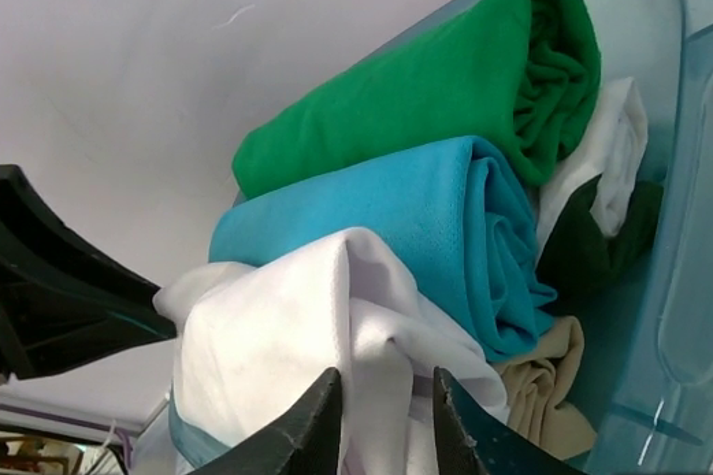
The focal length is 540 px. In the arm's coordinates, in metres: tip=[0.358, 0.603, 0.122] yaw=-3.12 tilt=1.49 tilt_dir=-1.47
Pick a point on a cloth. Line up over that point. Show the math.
Cloth: at (507, 73)
Spot straight below the gripper: (387, 381)
Offset right in the image ~ 0.048 m
Offset up in the image ~ 0.104 m
Image right, in the arm's axes = (cos(yaw), sin(yaw)) = (cos(-3.12), sin(-3.12)) = (-1.000, -0.022)
Image up, in the arm's axes = (-sin(yaw), cos(yaw)) = (0.022, -1.000)
Move = offset right * image right + offset up * image up = 0.048 * (-1.000, -0.022) + 0.104 * (0.022, -1.000) = (-0.046, -0.105) m
Target = tip + move = (0.358, 0.603) + (-0.046, -0.105) = (0.312, 0.498) m
Distance to move = sqrt((-0.046)**2 + (-0.105)**2) = 0.115 m
Lined up before moving (within 0.02 m)? 0.115 >= 0.02, so no
